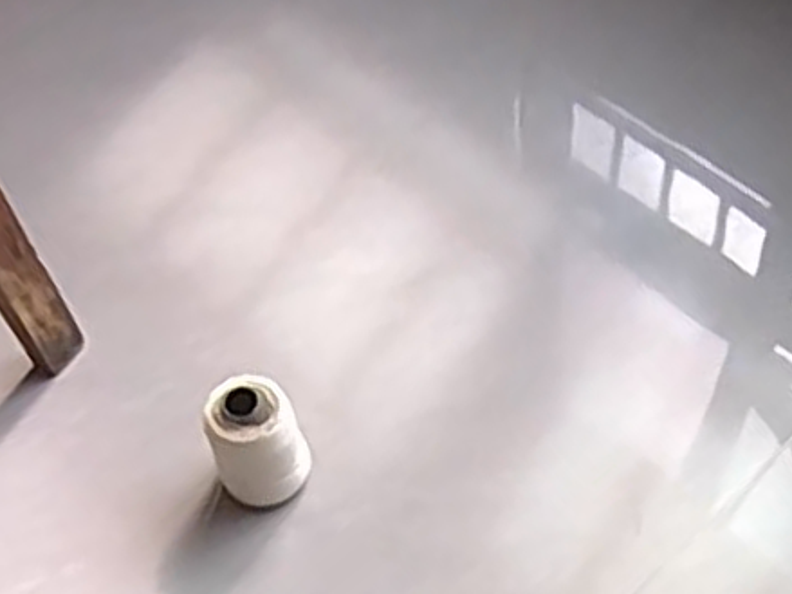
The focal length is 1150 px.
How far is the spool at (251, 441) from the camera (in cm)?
80.4
